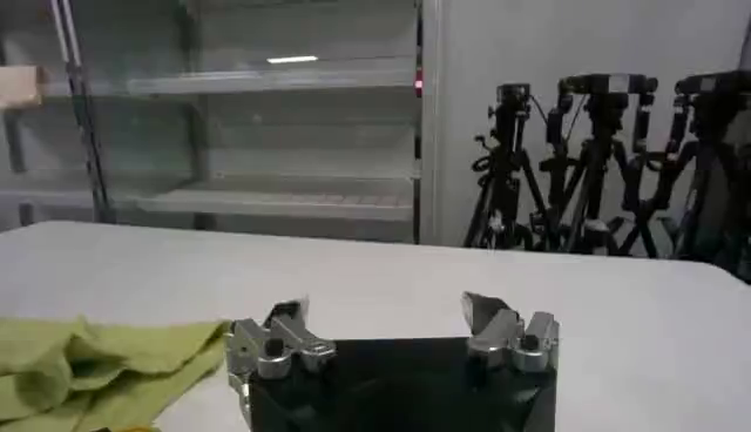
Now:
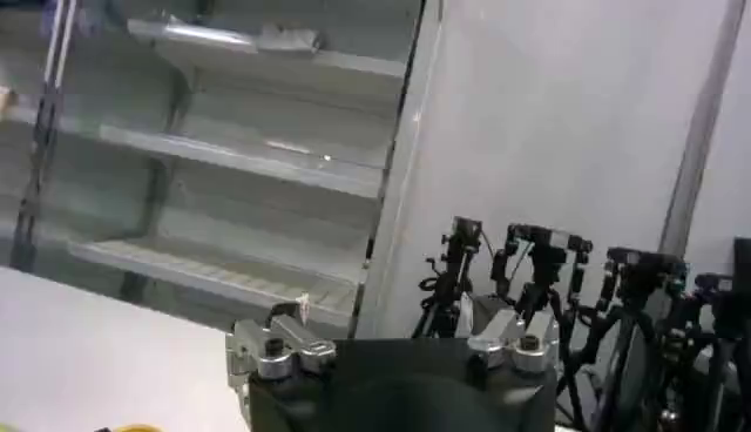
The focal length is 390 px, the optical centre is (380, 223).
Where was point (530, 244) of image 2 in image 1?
[585, 97]
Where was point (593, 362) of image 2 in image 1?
[666, 207]
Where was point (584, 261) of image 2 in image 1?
[649, 102]
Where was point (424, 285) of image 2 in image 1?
[477, 166]
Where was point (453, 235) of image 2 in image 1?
[499, 106]
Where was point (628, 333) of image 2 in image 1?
[706, 168]
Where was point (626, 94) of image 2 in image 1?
out of view
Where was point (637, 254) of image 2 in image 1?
[714, 77]
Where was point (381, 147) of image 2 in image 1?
[409, 31]
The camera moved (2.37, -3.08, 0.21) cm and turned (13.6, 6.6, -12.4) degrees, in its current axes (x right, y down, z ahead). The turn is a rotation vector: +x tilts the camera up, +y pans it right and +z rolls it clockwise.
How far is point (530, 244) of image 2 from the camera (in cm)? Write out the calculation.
Match in image 1: (585, 97)
Lens distortion: small
Corrected for the turn = (585, 97) rotated by (-13.6, -6.6, 12.4) degrees = (536, 235)
Shift in y = 235 − 244 = -9 px, too small to triangulate
Depth by eye ≈ 119.9 cm
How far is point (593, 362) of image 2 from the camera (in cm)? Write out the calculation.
Match in image 1: (666, 207)
Lens distortion: small
Corrected for the turn = (666, 207) rotated by (-13.6, -6.6, 12.4) degrees = (598, 353)
Shift in y = 353 − 362 = -9 px, too small to triangulate
Depth by eye ≈ 124.9 cm
